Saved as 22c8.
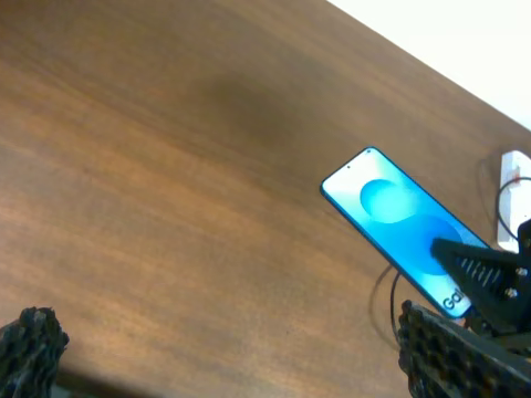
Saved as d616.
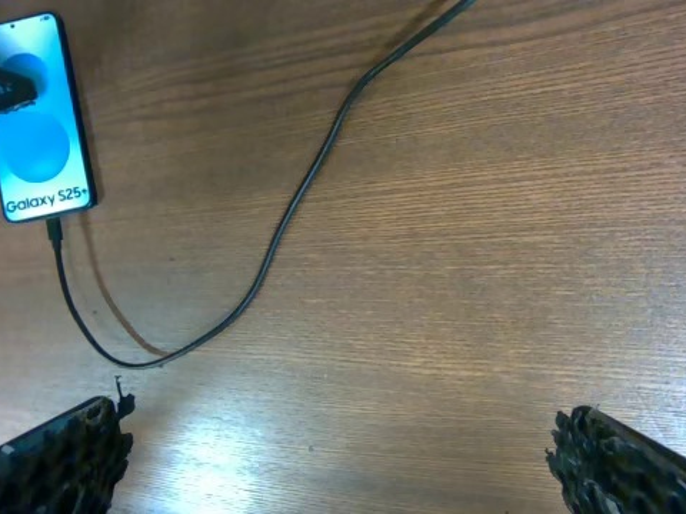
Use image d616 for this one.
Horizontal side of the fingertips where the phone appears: left
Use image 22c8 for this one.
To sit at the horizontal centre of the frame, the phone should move left.
